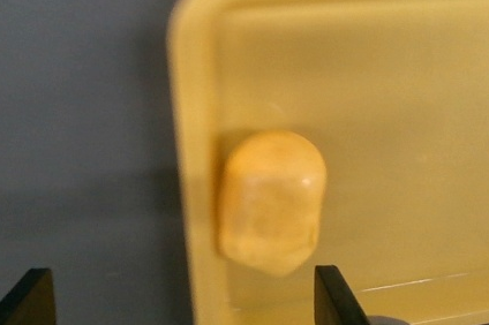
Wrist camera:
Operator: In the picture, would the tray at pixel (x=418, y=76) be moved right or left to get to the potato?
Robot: Left
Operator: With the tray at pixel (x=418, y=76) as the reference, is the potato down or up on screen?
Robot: Down
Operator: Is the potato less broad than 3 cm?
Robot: No
